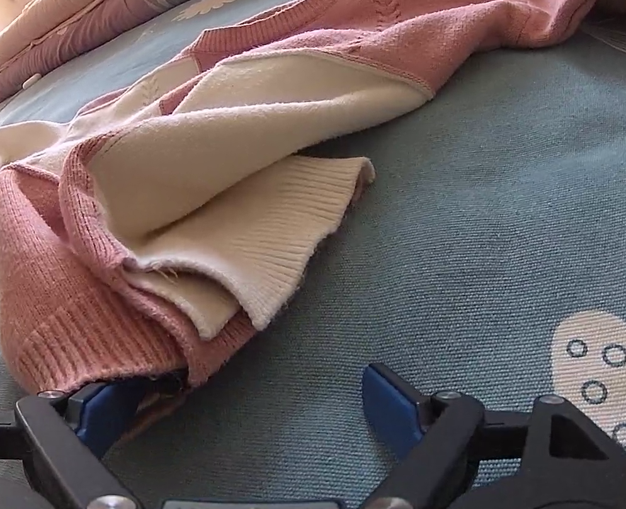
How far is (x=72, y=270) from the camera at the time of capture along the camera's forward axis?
0.148 meters

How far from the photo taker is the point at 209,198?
221 mm

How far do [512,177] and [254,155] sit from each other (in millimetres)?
120

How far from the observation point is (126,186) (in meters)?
0.190

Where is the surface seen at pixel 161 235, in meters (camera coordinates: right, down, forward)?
(-0.071, -0.009, 0.212)

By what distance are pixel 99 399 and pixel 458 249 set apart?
0.452 ft

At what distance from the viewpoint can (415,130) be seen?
23.8 cm

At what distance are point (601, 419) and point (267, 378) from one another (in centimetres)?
11.7

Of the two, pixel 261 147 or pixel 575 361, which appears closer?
pixel 575 361

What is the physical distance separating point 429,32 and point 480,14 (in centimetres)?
4.1

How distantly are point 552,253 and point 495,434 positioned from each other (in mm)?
98

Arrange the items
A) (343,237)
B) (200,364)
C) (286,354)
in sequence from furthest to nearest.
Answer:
(343,237) > (286,354) > (200,364)

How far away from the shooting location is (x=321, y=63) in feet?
0.782

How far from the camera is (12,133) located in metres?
0.426

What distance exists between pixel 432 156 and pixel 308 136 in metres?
0.061

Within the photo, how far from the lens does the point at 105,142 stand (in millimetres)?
181

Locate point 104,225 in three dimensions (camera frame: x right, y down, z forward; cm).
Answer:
(-7.5, -1.1, 15.8)

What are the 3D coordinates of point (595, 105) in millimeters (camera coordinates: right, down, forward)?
(150, -77, 204)

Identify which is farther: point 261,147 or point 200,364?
point 261,147

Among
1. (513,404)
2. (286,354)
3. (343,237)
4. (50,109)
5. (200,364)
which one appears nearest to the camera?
(513,404)

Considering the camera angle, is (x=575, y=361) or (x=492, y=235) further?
(x=492, y=235)

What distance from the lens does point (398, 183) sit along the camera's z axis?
21.6 centimetres

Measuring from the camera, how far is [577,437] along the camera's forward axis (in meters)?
0.076
